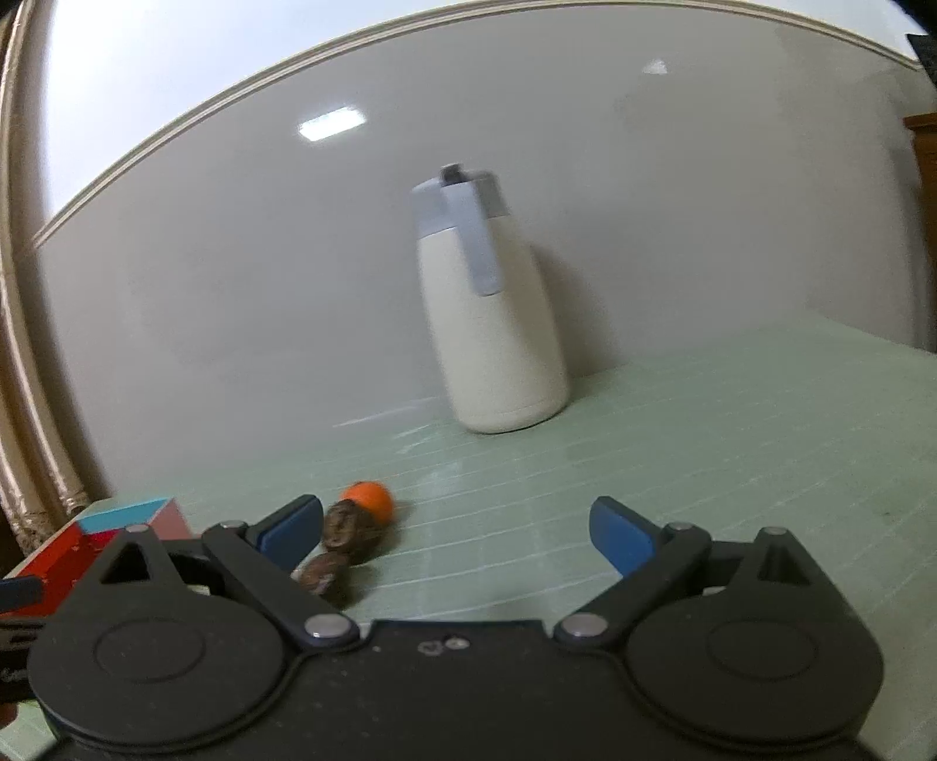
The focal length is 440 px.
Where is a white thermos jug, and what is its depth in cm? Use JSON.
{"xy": [498, 328], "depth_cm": 39.5}
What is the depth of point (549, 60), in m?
0.431
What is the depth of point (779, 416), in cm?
28.4
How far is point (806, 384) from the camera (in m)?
0.312
